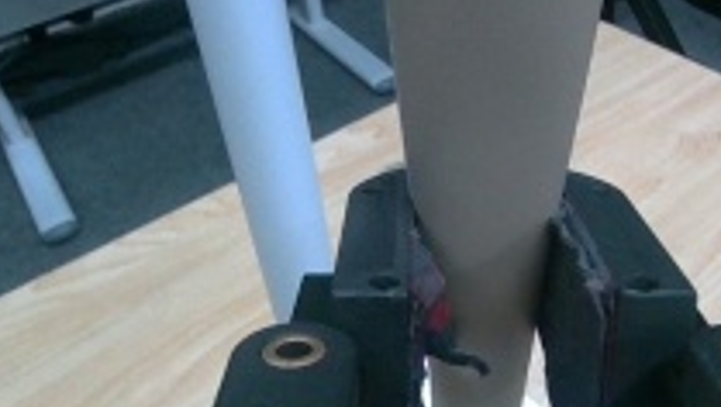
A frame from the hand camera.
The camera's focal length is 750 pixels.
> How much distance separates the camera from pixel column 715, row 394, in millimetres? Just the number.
65
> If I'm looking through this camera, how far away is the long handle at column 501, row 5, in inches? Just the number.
2.7
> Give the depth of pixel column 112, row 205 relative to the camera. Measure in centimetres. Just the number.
145.0
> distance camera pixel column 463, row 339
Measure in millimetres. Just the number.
102
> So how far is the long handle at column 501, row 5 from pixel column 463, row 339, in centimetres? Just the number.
4.9
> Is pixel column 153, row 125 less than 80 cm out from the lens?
Nope.
